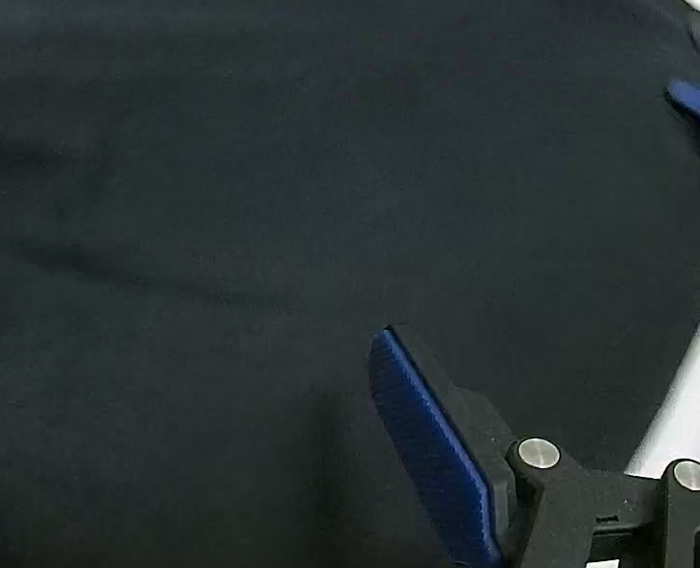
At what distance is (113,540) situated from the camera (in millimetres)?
116

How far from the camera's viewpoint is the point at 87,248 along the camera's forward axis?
139 millimetres

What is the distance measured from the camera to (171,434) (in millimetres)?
129

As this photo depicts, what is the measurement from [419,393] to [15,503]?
0.291ft

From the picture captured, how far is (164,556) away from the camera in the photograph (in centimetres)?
11.9

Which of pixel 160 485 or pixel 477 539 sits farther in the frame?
pixel 160 485

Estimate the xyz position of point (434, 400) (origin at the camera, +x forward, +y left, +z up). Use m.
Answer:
(0.102, -0.015, -0.020)

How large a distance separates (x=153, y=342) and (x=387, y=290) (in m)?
0.065

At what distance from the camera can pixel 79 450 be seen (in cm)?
12.0

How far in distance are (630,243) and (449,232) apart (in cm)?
8.3

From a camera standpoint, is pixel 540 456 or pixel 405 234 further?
pixel 405 234

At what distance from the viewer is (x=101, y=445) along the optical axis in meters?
0.123

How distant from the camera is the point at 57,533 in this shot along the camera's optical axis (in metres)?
0.112

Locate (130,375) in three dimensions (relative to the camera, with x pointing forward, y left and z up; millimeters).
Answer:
(131, 50, -23)

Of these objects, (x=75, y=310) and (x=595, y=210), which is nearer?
(x=75, y=310)

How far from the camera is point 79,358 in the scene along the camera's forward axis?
128 mm

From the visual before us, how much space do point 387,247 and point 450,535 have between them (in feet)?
0.321

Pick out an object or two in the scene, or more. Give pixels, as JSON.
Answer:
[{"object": "black pants", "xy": [193, 151]}]
